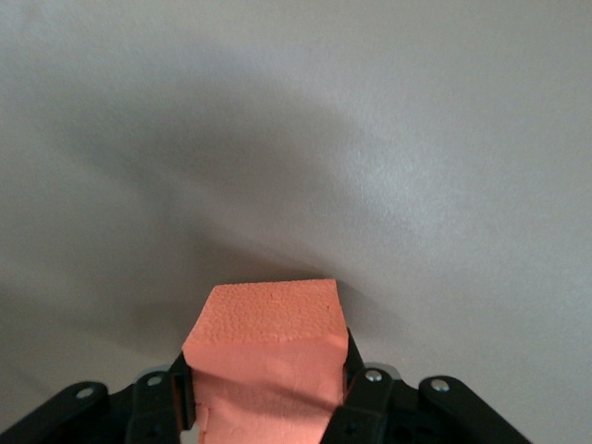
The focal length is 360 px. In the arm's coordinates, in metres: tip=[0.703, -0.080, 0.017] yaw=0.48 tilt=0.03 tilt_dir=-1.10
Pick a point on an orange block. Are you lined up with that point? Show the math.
Orange block: at (266, 338)
Where the gripper would land: (274, 353)
Error right in the image ≈ -0.001 m
Error up in the image ≈ 0.024 m
Image right, in the arm's axes = (cos(yaw), sin(yaw)) = (cos(0.48), sin(0.48)) = (0.887, 0.462)
Image up, in the arm's axes = (-sin(yaw), cos(yaw)) = (-0.462, 0.887)
Move = error right × image right + error up × image up = -0.001 × (0.887, 0.462) + 0.024 × (-0.462, 0.887) = (-0.012, 0.021) m
New position = tip + move = (0.703, -0.080) + (-0.012, 0.021) = (0.691, -0.059) m
Length of the move = √((-0.012)² + 0.021²) = 0.024 m
Lined up (within 0.02 m)? 0.024 ≥ 0.02, so no
